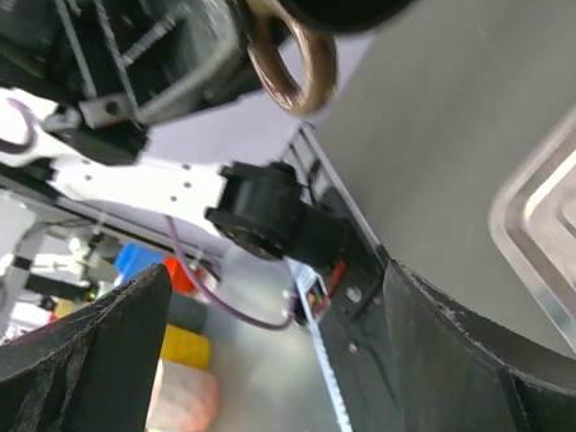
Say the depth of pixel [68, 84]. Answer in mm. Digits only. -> 288
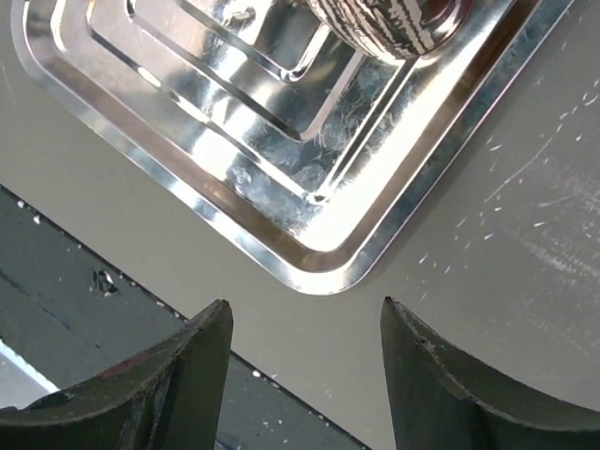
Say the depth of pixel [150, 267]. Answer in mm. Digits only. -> 299
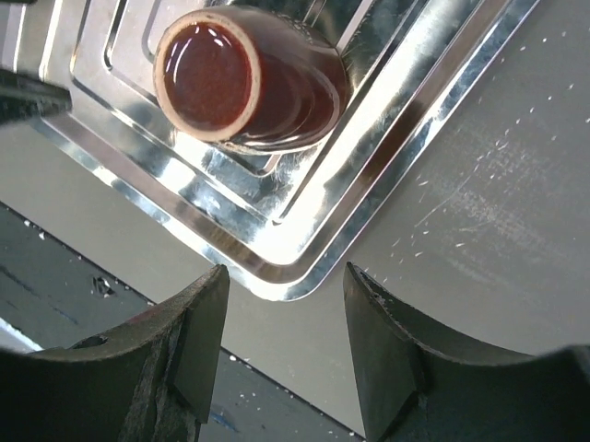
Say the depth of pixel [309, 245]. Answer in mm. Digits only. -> 223
